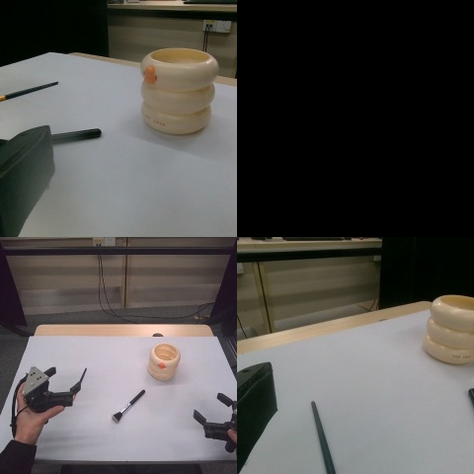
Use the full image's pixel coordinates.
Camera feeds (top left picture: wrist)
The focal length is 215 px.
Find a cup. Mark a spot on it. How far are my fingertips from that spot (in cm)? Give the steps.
Where the fingertips would meet: at (155, 134), depth ~ 11.2 cm
Cup: at (178, 91), depth ~ 25.9 cm
Ahead = object depth - fingertip depth = 25.9 - 11.2 = 14.7 cm
Right of the fingertips ~ 4.0 cm
Down from the fingertips ~ -4.1 cm
Total distance = sqrt(ahead**2 + right**2 + down**2) = sqrt(14.7**2 + 4.0**2 + (-4.1)**2) = 15.8 cm
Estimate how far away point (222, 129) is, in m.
0.306
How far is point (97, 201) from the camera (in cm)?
20.7
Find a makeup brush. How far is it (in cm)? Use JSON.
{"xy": [71, 134], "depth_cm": 28.7}
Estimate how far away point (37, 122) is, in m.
0.335
